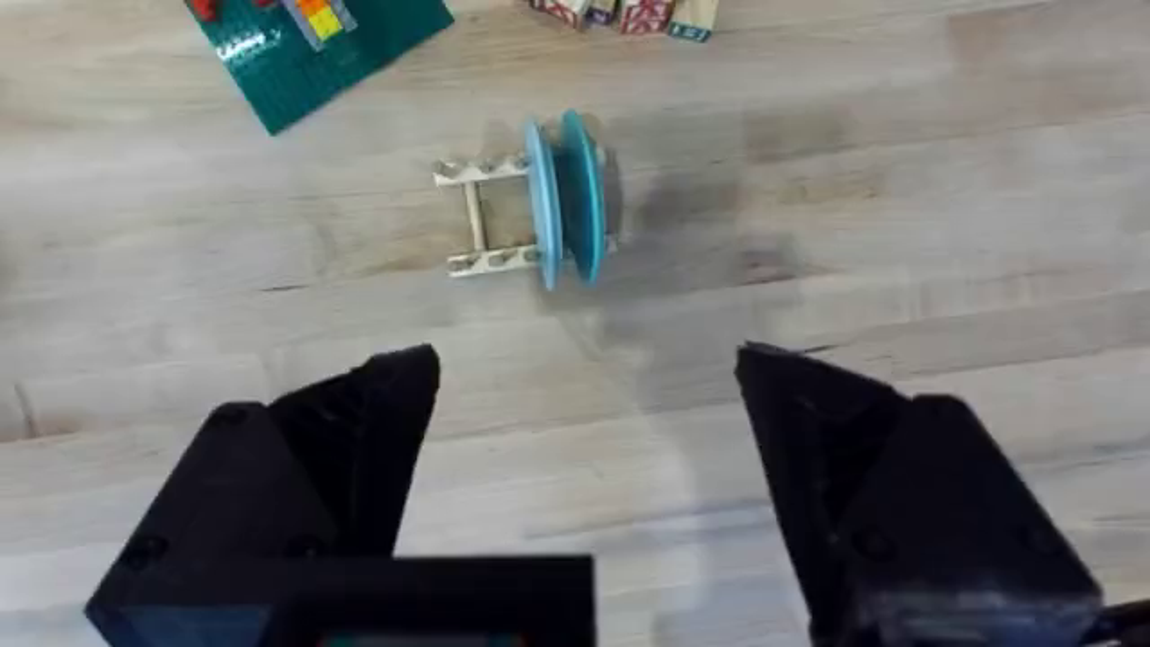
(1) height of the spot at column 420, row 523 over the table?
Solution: 0.0 centimeters
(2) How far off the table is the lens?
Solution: 50.4 centimeters
